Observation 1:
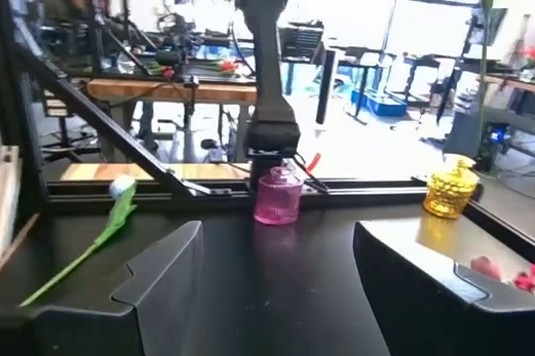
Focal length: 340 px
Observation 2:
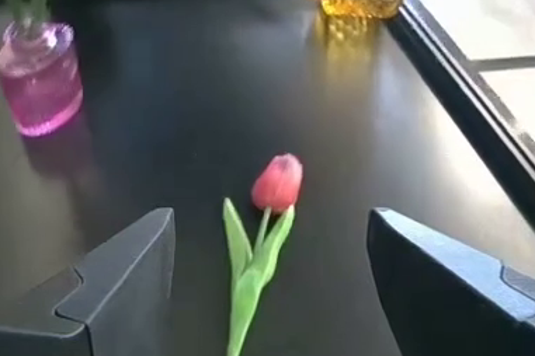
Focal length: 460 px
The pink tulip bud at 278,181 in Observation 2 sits 33.9 centimetres from the camera.
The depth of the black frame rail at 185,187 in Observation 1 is 52.3 centimetres.
